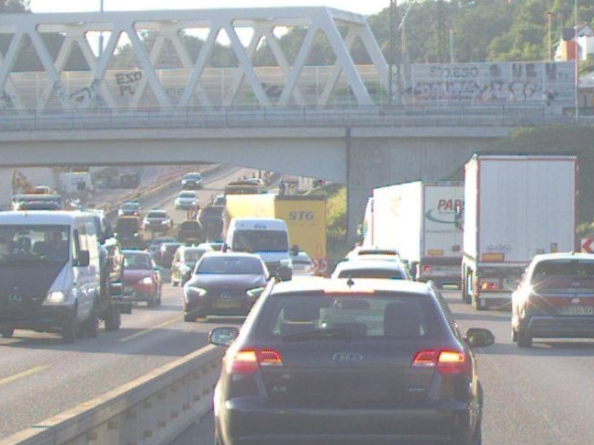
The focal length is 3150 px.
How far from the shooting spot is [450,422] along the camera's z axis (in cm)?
1877

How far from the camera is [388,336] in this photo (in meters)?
19.0

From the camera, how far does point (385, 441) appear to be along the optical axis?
1881cm

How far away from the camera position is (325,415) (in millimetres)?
18784

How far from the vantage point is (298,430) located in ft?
62.0
